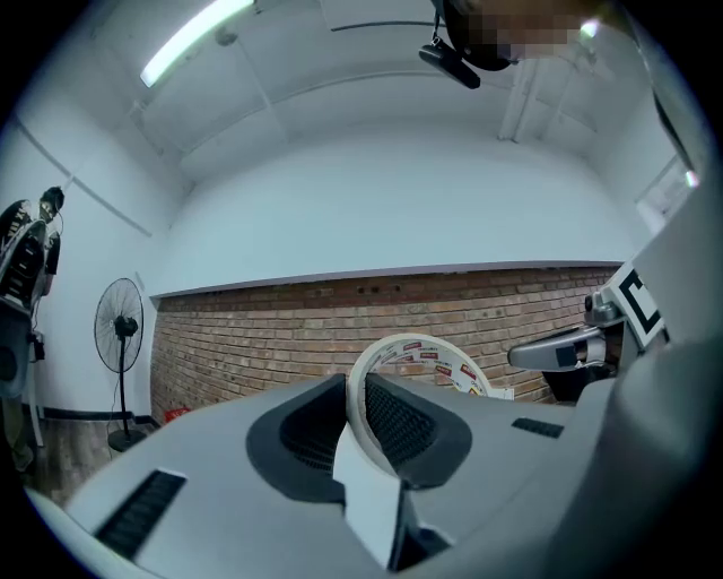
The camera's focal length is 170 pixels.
1. Are the camera and the spot at <305, 364> separated by more than 100 centimeters? True or false?
False.
2. Looking at this photo, what's the depth of the spot at <253, 249>? Give it in cm.
100.9 centimeters.
3. Roughly how far is the spot at <318, 359> from the spot at <253, 249> in the actual scene? Give it in cm.
81.3 centimeters.
4. i need the depth for the spot at <430, 313>
Give it in cm.
84.7 centimeters.
5. Depth of the spot at <318, 359> from the viewer? Give it in cm.
86.0 centimeters.
6. What is the distance between the camera and the spot at <243, 317>? Give it in cm.
103.0 centimeters.
7. In this picture, how far from the camera is the spot at <301, 333>? Give it in cm.
92.4 centimeters.
